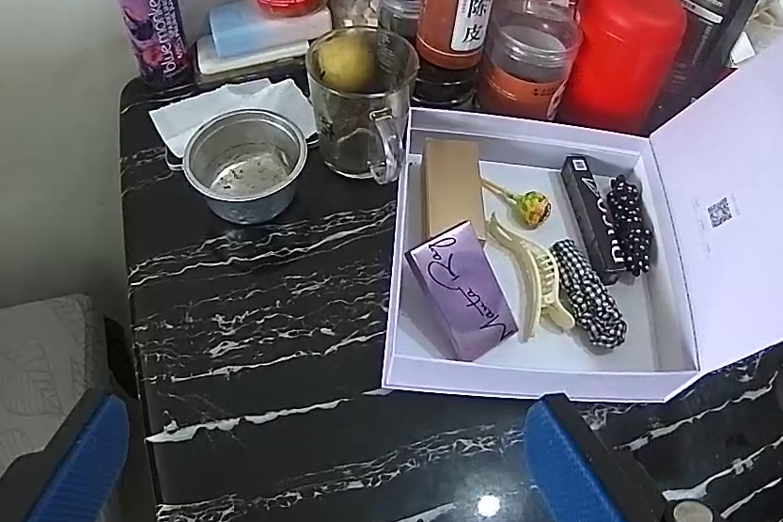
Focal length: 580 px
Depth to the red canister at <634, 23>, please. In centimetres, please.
40.8 centimetres
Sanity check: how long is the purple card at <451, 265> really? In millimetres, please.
88 millimetres
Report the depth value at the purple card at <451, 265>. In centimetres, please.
39.4 centimetres
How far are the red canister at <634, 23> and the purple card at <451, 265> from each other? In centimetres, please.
26.2 centimetres
